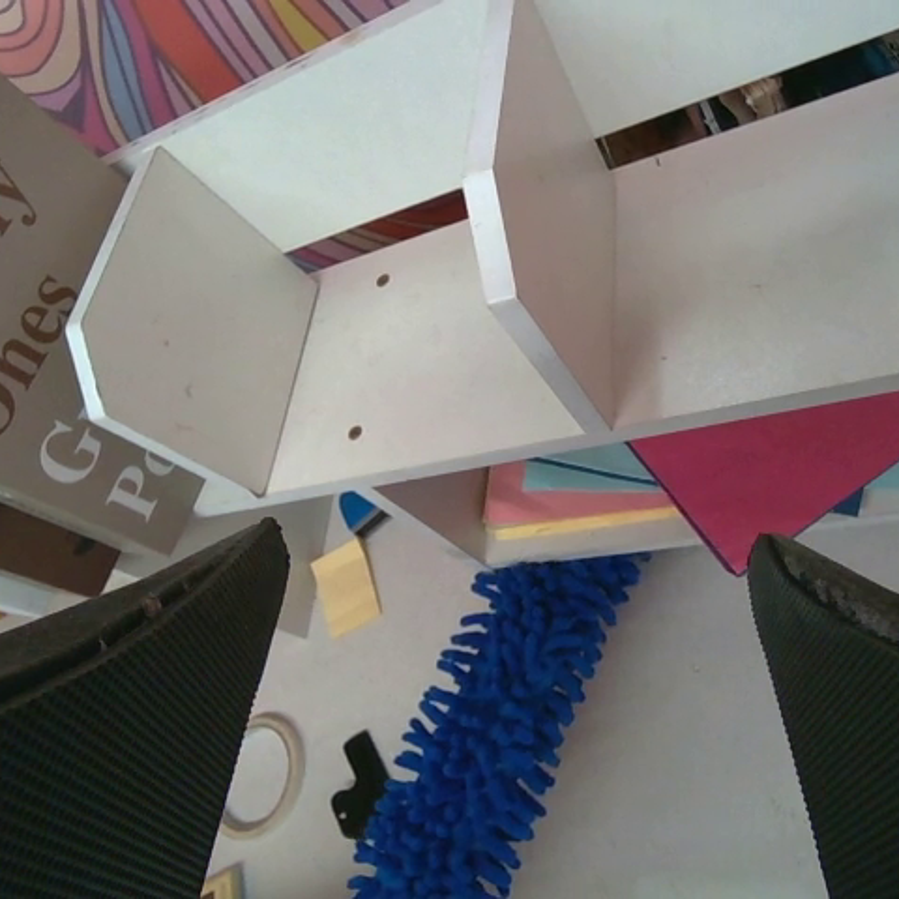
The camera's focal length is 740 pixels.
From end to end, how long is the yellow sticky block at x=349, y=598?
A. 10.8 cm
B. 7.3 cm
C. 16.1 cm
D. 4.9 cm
B
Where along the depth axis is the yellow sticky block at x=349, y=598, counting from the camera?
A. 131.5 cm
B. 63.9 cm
B
